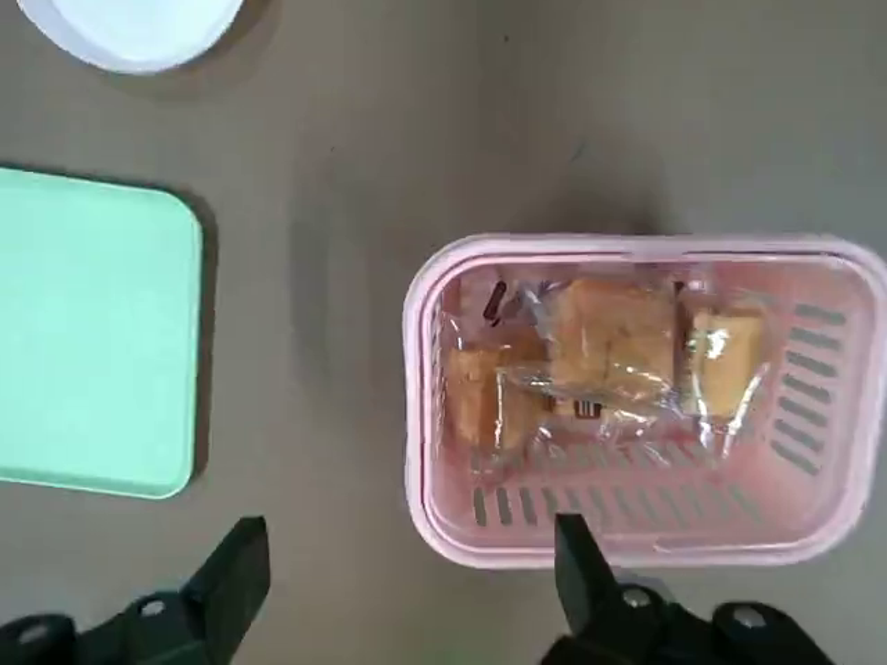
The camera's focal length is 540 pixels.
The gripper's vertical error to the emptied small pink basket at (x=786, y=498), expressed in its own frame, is 8.6 cm down.
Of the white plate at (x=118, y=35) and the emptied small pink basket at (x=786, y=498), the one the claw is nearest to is the emptied small pink basket.
